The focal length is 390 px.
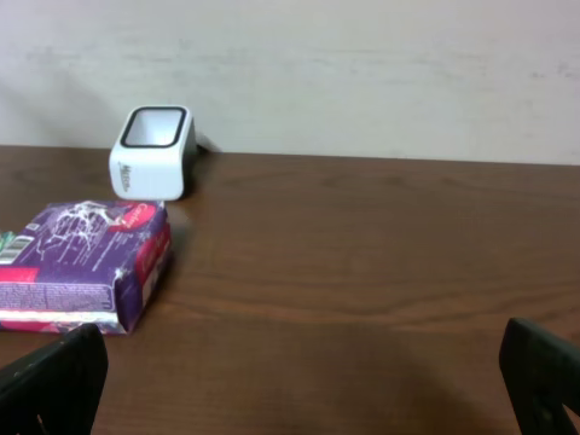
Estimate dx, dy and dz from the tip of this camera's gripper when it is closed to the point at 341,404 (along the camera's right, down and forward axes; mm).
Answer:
(32, 89, 163)

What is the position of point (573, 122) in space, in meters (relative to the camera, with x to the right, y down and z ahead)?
(0.401, -0.134, 0.542)

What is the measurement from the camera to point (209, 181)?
1.764 feet

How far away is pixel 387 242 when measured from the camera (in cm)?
41.4

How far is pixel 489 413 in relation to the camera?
250 mm

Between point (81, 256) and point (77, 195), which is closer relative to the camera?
point (81, 256)

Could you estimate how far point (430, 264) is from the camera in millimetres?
381

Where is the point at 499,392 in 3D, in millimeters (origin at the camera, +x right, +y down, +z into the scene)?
(143, 119, 263)

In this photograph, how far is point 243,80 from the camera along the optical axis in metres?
0.562

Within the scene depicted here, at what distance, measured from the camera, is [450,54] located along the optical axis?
0.513 m

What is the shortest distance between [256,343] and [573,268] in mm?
313

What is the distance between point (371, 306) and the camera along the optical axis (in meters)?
0.334

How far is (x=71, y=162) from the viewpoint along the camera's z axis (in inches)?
23.43

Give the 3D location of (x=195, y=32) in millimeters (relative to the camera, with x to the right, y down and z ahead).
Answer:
(-129, -253, 534)

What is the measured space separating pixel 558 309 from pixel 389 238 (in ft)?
0.534

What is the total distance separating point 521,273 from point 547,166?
293 mm

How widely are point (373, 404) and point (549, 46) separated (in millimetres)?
503

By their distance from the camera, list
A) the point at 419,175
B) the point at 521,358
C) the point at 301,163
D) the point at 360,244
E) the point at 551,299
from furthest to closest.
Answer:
the point at 301,163 > the point at 419,175 > the point at 360,244 > the point at 551,299 > the point at 521,358

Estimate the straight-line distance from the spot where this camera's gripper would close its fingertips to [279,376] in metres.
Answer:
0.198

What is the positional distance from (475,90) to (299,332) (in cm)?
42.8

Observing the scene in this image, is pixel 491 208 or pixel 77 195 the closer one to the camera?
pixel 491 208

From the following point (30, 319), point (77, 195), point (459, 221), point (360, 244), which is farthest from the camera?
point (77, 195)

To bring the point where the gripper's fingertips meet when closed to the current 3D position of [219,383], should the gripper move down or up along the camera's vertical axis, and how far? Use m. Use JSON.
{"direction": "down", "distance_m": 0.080}

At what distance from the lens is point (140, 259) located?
1.025ft

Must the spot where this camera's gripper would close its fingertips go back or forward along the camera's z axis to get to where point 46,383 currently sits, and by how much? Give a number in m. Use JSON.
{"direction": "back", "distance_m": 0.022}

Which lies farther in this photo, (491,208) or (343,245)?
(491,208)

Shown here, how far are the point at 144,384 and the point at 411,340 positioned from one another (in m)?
0.198
